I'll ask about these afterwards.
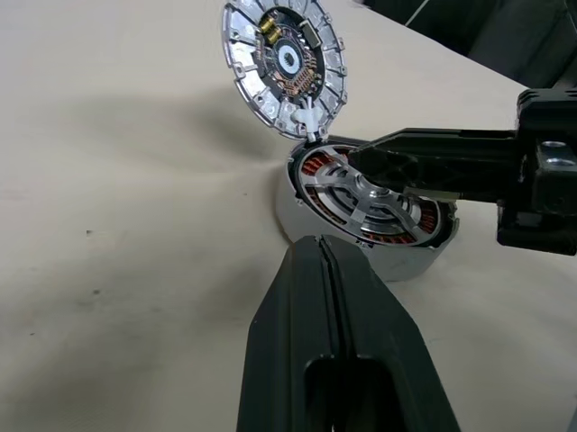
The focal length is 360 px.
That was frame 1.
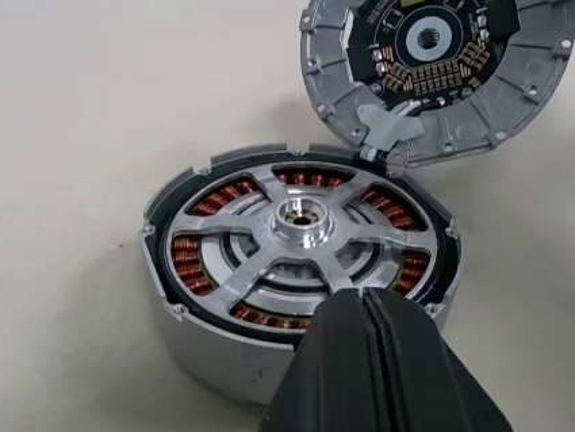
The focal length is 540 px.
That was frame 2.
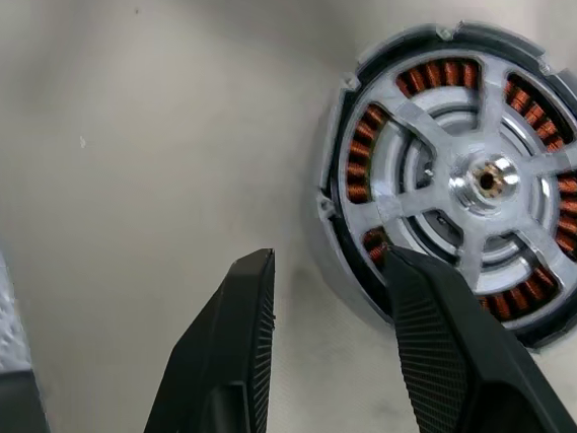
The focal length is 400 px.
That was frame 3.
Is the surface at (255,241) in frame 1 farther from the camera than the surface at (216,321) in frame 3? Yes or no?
Yes
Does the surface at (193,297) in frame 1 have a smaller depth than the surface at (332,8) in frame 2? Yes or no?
Yes
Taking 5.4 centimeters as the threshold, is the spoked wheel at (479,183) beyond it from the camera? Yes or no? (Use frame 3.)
Yes
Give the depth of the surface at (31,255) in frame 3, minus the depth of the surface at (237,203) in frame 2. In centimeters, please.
-5.4 centimeters
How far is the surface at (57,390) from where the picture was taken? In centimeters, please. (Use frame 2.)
14.1 centimeters
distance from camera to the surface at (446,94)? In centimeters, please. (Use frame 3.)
11.0 centimeters
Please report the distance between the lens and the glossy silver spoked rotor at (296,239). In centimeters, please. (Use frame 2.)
14.9 centimeters
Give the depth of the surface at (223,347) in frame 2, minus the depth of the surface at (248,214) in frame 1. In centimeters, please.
-5.7 centimeters
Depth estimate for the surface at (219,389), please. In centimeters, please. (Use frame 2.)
14.2 centimeters
